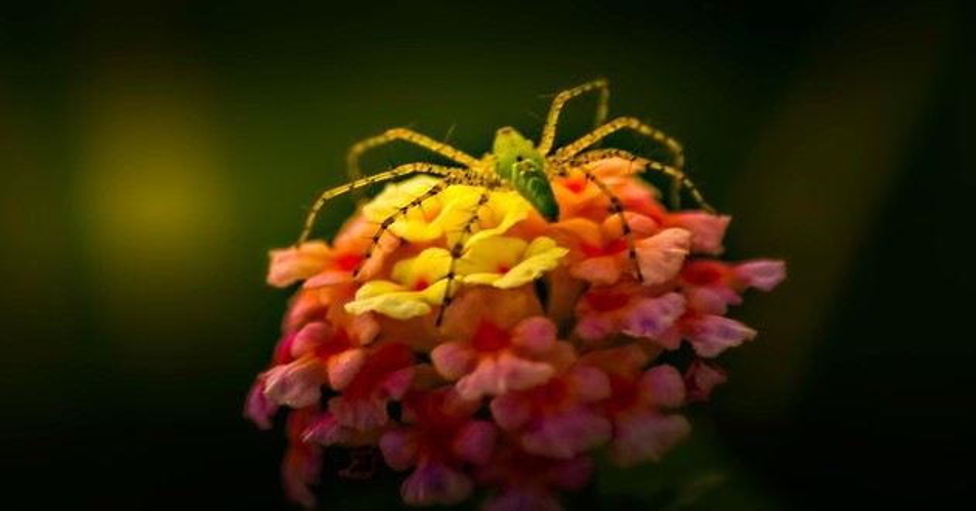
The camera's distance to the spider seen at (515, 172) comes out to 11 cm.
The pink flower seen at (640, 404) is at a depth of 10 cm.
The depth of the point at (705, 133) is 15 cm.
Of the point at (894, 146) and the point at (422, 389), nearest the camera position is the point at (422, 389).
Measured from the camera, the point at (120, 421) is 15 cm away.
The point at (120, 421) lies at a distance from the spider seen at (515, 172) of about 6 cm.
